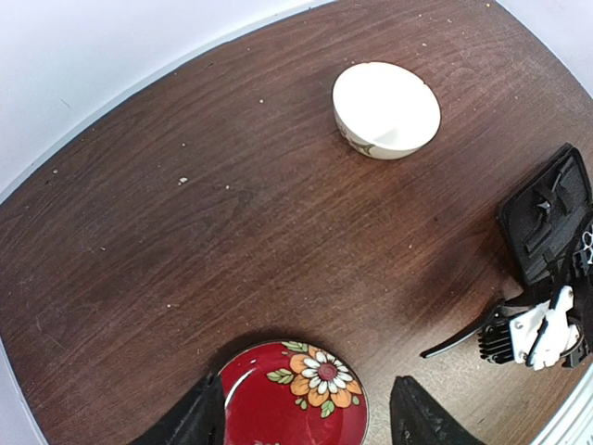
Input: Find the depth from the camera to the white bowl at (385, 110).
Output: 32.3 centimeters
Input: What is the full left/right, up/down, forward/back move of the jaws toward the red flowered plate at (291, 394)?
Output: left by 1.5 centimeters; down by 17.3 centimeters; forward by 12.5 centimeters
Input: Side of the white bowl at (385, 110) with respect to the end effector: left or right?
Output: right
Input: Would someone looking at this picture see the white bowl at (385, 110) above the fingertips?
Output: yes
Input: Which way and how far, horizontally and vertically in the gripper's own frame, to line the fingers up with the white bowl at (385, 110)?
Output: right by 8.7 centimeters; up by 7.7 centimeters
